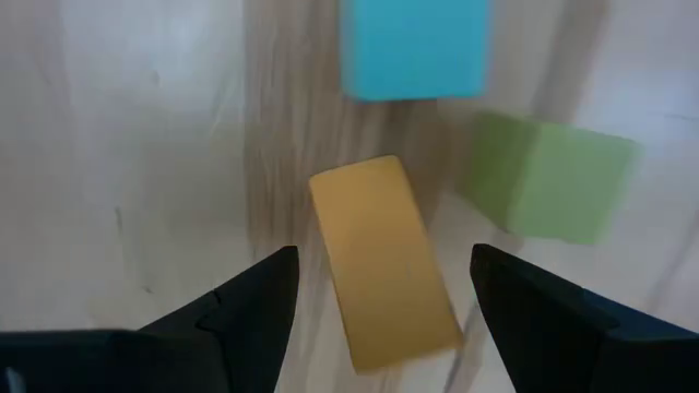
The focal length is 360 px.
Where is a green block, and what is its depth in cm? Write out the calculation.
Position in the image: (546, 180)
Edges: (540, 237), (559, 124)
Size in the image = √((559 - 540)² + (237 - 124)²) = 115 px
Real size ≈ 3.0 cm
Distance from the camera = focal length · real size / size in the image = 360 · 3.0 / 115 = 9.4 cm
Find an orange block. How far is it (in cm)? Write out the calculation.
Position in the image: (382, 262)
Edges: (354, 164), (410, 360)
Size in the image = √((410 - 354)² + (360 - 164)²) = 204 px
Real size ≈ 5.6 cm
Distance from the camera = focal length · real size / size in the image = 360 · 5.6 / 204 = 9.9 cm
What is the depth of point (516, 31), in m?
0.106
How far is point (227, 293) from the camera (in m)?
0.073
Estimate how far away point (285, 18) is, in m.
0.096
